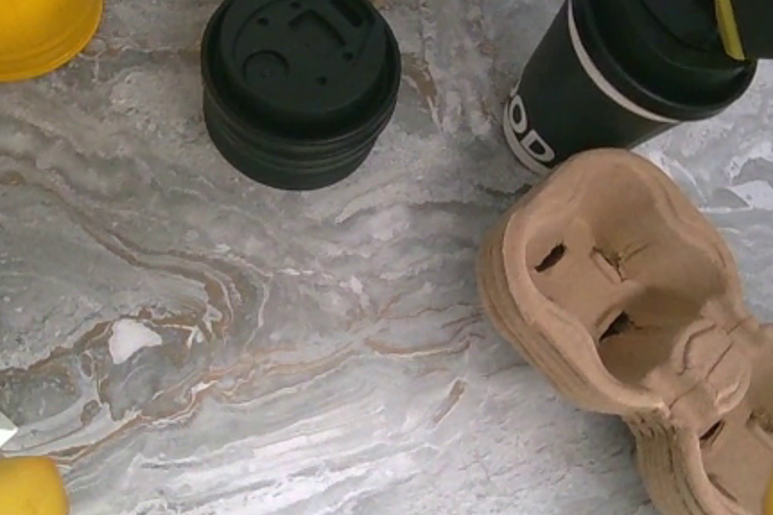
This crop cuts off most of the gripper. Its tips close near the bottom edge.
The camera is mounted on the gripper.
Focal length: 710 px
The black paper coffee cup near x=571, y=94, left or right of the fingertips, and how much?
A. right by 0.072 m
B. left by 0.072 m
A

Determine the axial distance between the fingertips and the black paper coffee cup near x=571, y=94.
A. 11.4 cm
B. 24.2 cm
B

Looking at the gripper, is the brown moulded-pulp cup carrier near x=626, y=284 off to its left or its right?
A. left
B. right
B

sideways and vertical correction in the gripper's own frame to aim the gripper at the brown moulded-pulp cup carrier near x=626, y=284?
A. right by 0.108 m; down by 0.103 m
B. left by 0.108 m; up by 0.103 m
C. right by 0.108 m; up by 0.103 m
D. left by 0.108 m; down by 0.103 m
A

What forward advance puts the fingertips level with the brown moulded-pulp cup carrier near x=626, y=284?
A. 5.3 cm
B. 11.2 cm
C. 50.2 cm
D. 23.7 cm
D

